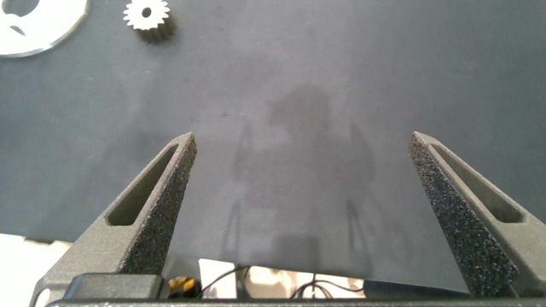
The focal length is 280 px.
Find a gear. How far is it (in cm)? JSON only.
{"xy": [156, 26], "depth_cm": 28.1}
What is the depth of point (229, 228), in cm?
25.0
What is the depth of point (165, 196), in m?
0.092
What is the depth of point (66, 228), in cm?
25.1
